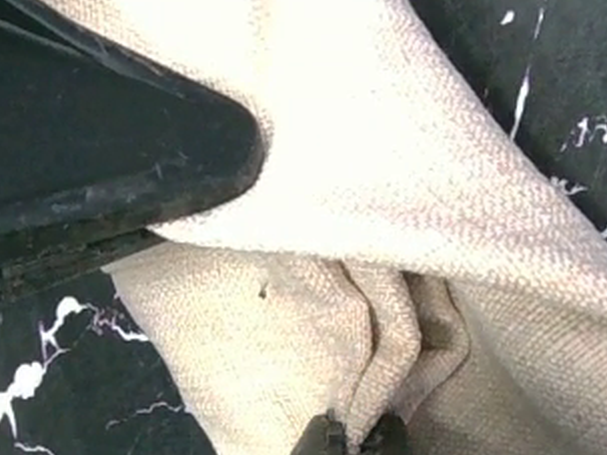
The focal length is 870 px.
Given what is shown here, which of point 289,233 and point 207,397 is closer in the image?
point 289,233

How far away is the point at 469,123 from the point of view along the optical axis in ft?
0.399

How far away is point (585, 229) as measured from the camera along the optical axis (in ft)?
0.401

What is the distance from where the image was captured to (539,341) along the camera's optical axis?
120 millimetres

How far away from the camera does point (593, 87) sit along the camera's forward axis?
0.133m

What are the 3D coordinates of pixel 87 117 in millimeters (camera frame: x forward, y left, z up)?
(113, 26, 13)

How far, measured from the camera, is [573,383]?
0.388 ft

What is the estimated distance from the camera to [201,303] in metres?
0.152

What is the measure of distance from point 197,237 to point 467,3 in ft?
0.211

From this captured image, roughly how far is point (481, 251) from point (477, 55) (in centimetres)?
4.7

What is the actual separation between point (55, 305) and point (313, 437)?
4.48 inches

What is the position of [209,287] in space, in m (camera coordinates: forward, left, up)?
(0.150, 0.016, -0.011)

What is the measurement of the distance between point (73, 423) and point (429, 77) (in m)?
0.139

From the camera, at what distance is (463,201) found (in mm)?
116

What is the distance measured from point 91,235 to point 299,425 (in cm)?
5.6

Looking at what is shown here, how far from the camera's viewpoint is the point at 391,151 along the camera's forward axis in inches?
4.69

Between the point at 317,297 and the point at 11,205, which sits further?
the point at 317,297

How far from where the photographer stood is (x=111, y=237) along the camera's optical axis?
0.115m

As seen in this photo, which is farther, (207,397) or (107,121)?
(207,397)

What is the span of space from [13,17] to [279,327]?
60mm

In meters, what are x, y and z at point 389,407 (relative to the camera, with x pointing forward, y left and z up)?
(0.141, -0.014, -0.030)
